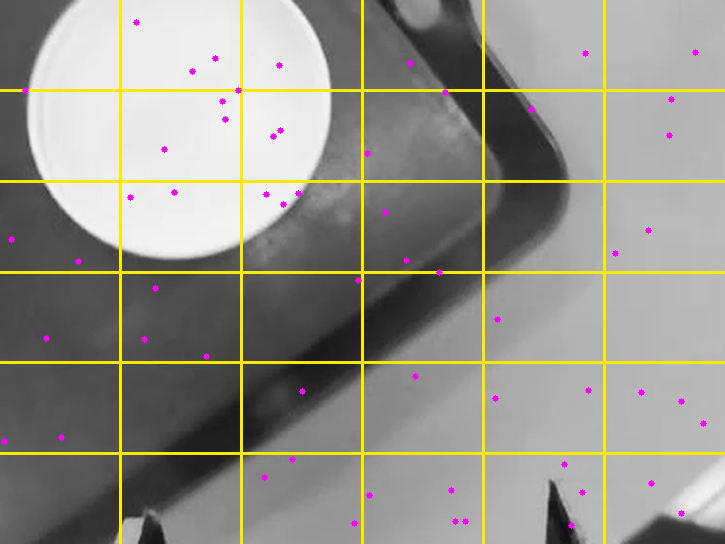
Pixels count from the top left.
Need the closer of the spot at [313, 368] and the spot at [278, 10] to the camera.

The spot at [278, 10].

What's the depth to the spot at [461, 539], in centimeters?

About 32.4 centimetres.

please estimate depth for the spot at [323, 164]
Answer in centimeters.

About 30.1 centimetres.

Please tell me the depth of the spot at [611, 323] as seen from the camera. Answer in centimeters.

About 31.9 centimetres.

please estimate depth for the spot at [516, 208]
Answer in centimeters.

About 30.1 centimetres.

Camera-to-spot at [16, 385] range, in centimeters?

About 30.2 centimetres.

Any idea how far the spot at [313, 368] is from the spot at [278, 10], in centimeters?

About 14.7 centimetres.

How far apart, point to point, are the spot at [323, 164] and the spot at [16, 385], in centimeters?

About 17.6 centimetres.

